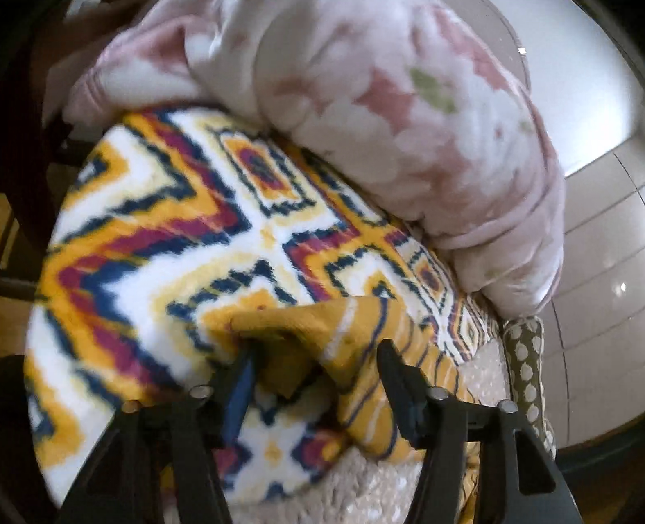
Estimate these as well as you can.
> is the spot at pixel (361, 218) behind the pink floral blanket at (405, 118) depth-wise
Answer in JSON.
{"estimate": true}
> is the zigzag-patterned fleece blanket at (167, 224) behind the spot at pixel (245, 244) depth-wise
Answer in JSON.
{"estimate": false}
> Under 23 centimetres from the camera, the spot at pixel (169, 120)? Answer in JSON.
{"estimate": true}
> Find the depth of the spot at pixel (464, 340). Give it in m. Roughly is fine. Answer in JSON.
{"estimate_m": 0.30}
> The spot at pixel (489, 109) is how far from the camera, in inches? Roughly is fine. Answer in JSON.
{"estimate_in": 7}
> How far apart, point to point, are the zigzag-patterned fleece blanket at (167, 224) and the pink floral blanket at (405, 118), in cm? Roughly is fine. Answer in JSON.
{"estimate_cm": 18}
